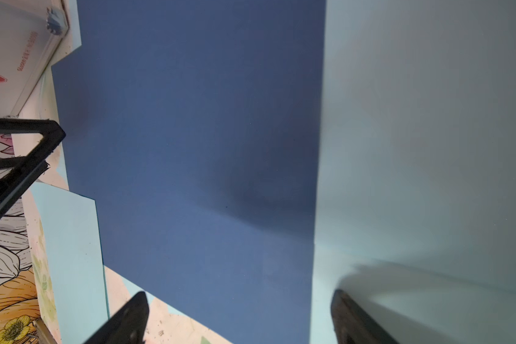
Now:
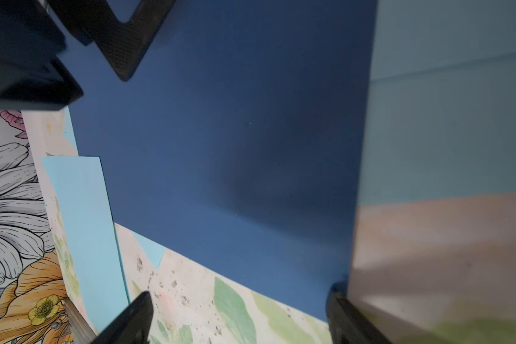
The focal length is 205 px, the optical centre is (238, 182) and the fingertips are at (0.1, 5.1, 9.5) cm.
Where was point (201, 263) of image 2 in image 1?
[189, 314]
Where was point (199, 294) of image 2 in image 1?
out of view
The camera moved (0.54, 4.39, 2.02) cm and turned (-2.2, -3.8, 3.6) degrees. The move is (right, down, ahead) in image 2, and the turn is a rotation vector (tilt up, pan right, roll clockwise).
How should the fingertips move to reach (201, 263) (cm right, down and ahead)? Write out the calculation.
Same point in image 1: (189, 314)
Lens distortion: small, but non-square pixels can throw off triangulation
Depth ≈ 14.9 cm
Right of the camera ≈ -2.7 cm
Down from the camera ≈ 5.5 cm
Offset = (right, down, depth) - fingertips = (-2.7, 5.5, 14.9) - (0.1, 5.1, 9.5) = (-2.8, 0.4, 5.4) cm
Between the fingers? no
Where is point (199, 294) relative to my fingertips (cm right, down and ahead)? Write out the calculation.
Same point in image 1: out of view, so can't triangulate
Depth ≈ 15.8 cm
Right of the camera ≈ -3.0 cm
Down from the camera ≈ 8.1 cm
Offset = (right, down, depth) - fingertips = (-3.0, 8.1, 15.8) - (0.1, 5.1, 9.5) = (-3.1, 3.0, 6.3) cm
Between the fingers? no
